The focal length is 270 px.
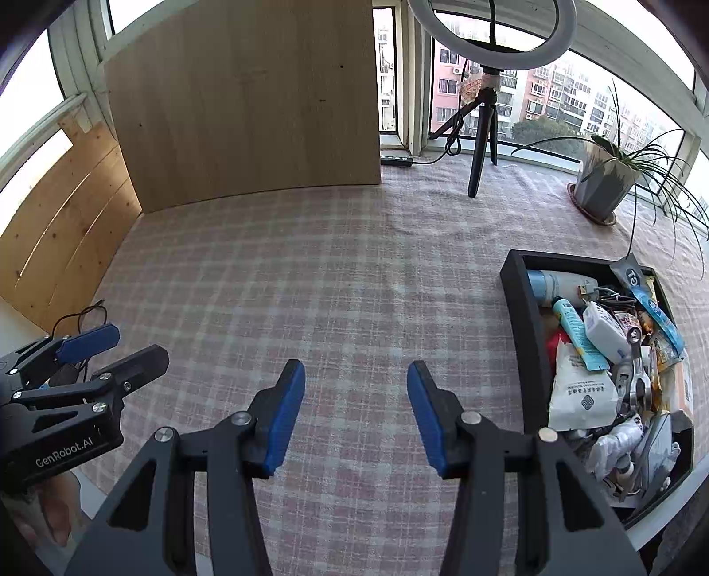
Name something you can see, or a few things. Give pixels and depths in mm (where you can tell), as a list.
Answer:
- wooden board [247, 110]: 335 mm
- white pouch [578, 390]: 166 mm
- white bottle [559, 281]: 259 mm
- tripod [482, 146]: 350 mm
- potted plant [605, 185]
- black tray [519, 310]: 253 mm

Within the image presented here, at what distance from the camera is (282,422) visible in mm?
80

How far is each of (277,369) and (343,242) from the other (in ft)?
0.599

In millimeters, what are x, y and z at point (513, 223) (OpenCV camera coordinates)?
(242, -110, 359)

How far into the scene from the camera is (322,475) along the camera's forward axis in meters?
0.208

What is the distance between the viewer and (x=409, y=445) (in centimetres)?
21.8

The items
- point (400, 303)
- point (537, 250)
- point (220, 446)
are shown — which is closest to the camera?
point (220, 446)

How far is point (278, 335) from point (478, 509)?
0.272m

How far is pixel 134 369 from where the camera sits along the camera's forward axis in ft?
0.337

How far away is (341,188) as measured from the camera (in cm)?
42.5

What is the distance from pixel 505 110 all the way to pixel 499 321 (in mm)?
472

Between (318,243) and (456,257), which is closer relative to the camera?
(456,257)

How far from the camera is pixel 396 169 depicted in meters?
0.446

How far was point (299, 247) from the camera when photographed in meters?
0.358

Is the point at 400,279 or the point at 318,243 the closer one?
the point at 400,279

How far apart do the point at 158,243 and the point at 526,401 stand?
1.977 ft

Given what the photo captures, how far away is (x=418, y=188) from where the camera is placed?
1.352 feet

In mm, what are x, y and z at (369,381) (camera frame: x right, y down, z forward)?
(13, 83, 255)
